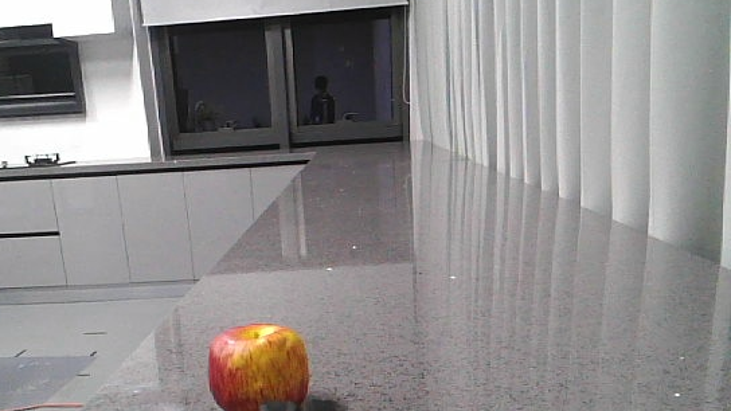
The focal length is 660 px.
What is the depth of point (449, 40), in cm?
273.6
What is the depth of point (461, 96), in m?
2.54
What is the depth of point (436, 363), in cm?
55.5
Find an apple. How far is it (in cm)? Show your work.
Position in the image: (260, 371)
Opposite edges: (208, 381), (308, 365)
Size in pixels = √((308 - 208)² + (381 - 365)²) = 101 px
True size ≈ 7.0 cm
Distance = focal length · true size / size in pixels = 660 · 7.0 / 101 = 45.7 cm
